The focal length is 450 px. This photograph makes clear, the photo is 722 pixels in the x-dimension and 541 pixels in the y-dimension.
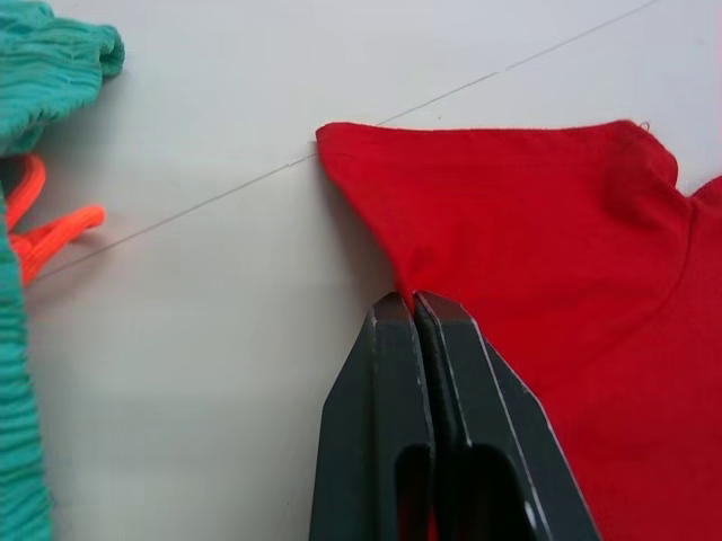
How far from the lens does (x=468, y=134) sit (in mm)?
146

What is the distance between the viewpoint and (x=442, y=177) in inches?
5.30

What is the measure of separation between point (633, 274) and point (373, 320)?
0.086m

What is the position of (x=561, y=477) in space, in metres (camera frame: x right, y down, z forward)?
(0.025, 0.026, 0.054)

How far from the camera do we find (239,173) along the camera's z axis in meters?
0.150

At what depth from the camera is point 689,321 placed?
119mm

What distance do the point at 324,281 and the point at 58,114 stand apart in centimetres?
8.3

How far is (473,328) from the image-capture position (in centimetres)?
7.1

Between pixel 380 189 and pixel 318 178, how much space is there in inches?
1.21

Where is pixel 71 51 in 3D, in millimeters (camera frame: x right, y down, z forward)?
(-86, -65, 130)

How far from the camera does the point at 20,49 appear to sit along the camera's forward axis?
12.6 cm

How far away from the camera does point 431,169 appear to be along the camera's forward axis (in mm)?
136

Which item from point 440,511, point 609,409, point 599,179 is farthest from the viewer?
point 599,179

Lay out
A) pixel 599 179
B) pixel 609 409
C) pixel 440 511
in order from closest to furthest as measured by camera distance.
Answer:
pixel 440 511 → pixel 609 409 → pixel 599 179

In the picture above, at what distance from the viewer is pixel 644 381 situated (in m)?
0.108

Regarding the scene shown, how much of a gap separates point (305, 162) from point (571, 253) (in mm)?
90

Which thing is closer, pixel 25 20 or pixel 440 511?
pixel 440 511

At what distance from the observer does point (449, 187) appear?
132 millimetres

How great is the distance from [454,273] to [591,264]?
4.0cm

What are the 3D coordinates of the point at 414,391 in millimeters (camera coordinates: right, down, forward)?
(7, 17, 61)

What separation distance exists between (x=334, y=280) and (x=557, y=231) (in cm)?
6.5

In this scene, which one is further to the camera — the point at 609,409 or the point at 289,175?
the point at 289,175

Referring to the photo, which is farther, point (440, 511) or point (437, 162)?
point (437, 162)
